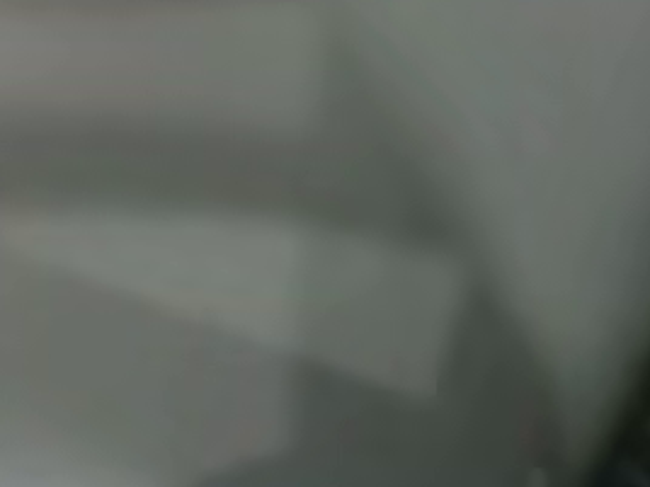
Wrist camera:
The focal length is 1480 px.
**Question:** Between the surface at (238, 328) and the surface at (595, 83), what's the distance? [centimeters] Digits only.
**Answer:** 3.1

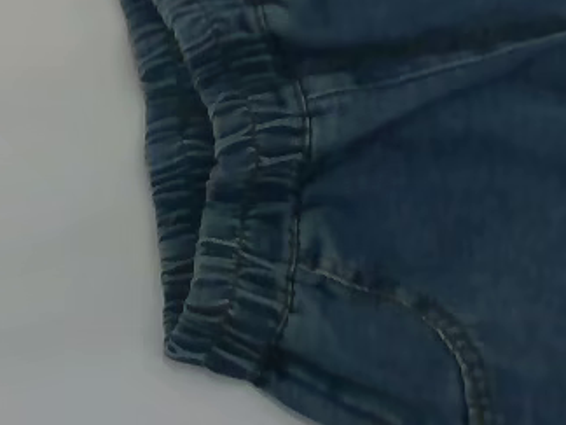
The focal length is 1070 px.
**Question:** Between the waistband at pixel (229, 179) and the surface at (388, 418), what's the distance? [centimeters] Digits only.
**Answer:** 12.0

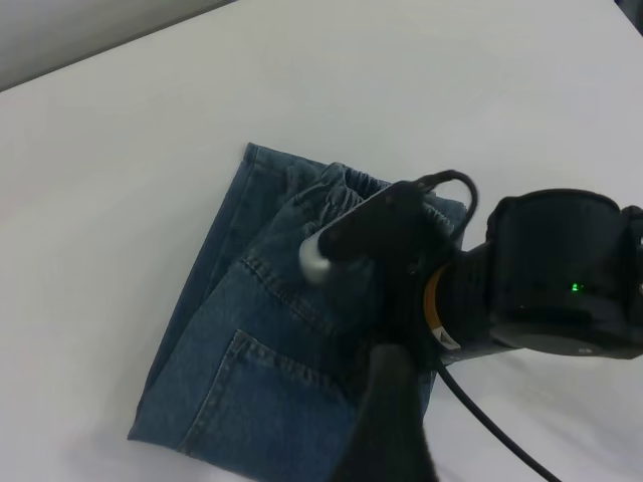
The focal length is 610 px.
**Question:** Between the surface at (13, 73) and the surface at (37, 384), what's the distance? [centimeters] Digits only.
**Answer:** 25.2

